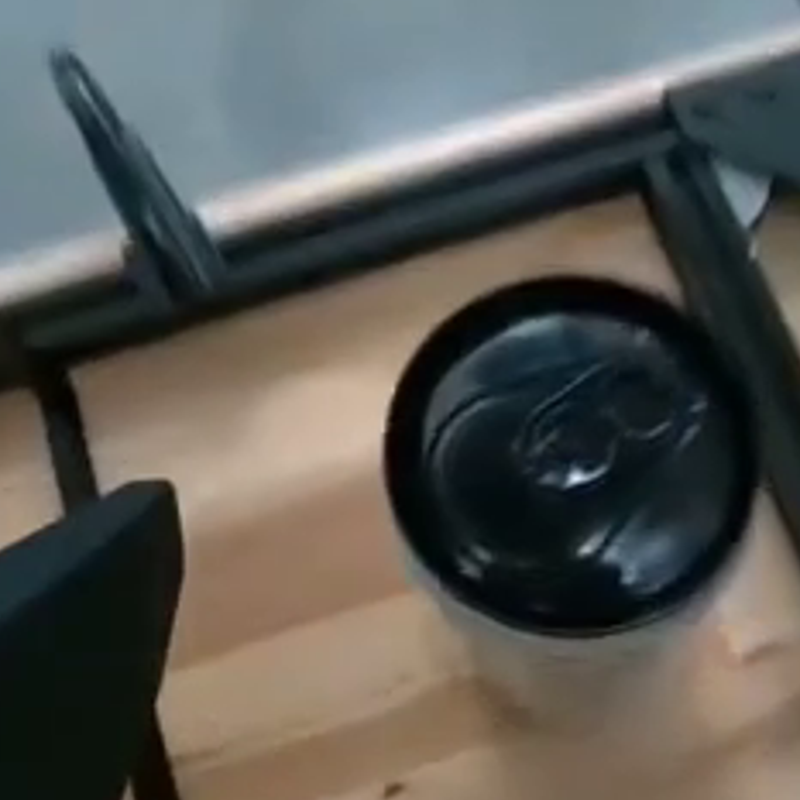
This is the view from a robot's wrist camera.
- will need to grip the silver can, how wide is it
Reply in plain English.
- To grasp the silver can, the gripper must open about 5.4 cm.
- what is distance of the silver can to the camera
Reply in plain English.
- The estimated depth of the silver can from the camera is 16.3 cm.
